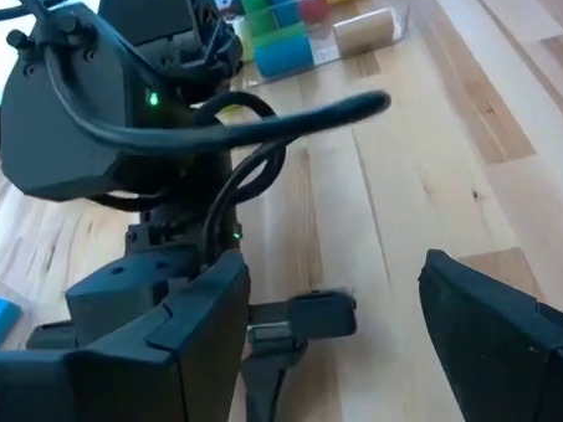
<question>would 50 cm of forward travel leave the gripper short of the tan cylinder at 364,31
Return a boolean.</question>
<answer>false</answer>
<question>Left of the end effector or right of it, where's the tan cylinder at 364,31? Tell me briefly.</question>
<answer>Right, no doubt.</answer>
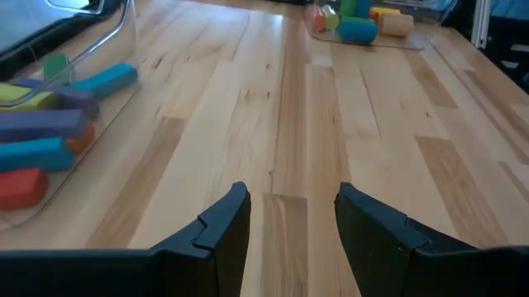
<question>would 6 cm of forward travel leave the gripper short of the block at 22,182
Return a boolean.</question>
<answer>true</answer>
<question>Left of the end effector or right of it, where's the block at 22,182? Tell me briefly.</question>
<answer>Left, no doubt.</answer>
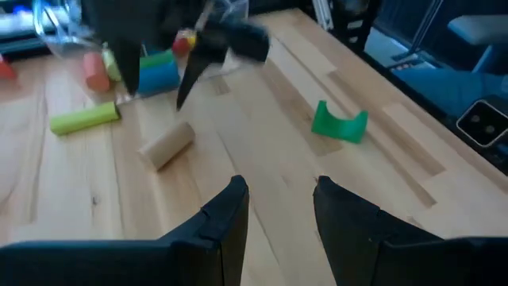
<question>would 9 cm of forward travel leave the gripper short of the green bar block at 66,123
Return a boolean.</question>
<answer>true</answer>
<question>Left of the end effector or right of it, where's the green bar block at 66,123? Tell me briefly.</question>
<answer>Left, no doubt.</answer>
